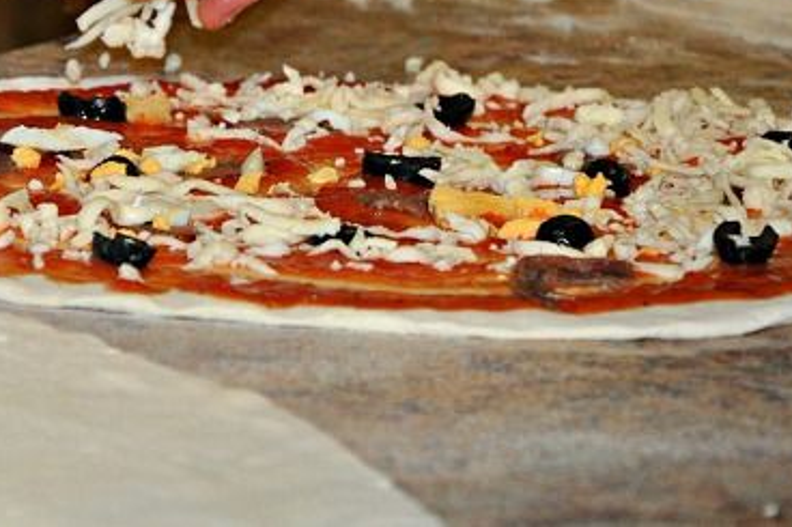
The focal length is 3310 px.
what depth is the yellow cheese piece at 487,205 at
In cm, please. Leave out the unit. 99.7
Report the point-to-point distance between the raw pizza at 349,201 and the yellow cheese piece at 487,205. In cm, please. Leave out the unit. 4.5
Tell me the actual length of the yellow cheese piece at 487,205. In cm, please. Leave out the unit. 3.8
